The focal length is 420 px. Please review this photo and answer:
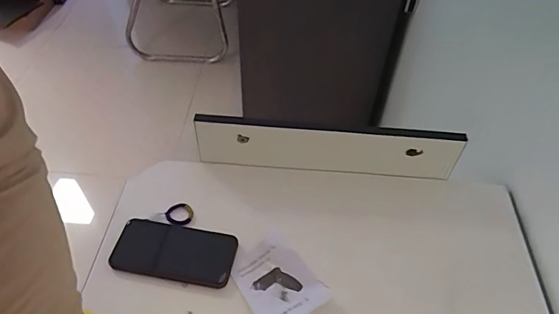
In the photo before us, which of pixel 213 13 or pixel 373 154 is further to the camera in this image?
pixel 213 13

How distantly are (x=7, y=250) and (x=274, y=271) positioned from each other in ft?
1.177

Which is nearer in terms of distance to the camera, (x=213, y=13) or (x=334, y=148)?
(x=334, y=148)

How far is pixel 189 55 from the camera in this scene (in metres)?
2.124

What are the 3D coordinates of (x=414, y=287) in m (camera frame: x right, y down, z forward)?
(0.185, 0.179, 0.582)

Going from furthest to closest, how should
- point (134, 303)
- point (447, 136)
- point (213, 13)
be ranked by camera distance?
point (213, 13) > point (447, 136) > point (134, 303)

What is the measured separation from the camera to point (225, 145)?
67.4 cm

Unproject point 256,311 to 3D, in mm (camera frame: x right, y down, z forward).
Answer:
(-29, 197, 538)

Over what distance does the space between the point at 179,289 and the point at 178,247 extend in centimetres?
6.3

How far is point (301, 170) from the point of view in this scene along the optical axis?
27.15 inches

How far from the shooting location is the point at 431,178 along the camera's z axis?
66.9 cm

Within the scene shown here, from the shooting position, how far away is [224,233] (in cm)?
60.7

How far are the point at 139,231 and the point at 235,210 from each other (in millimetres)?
141

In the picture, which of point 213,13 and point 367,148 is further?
point 213,13

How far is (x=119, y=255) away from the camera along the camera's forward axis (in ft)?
1.890

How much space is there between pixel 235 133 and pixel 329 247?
220 mm

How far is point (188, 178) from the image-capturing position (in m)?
0.672

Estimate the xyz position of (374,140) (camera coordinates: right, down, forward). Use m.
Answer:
(0.143, -0.024, 0.635)

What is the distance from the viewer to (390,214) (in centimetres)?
66.3

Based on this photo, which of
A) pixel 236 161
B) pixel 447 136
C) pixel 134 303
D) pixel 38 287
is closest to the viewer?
pixel 38 287

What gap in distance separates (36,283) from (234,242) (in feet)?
1.148

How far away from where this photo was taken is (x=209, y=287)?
0.554 m

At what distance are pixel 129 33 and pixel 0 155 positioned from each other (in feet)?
7.714
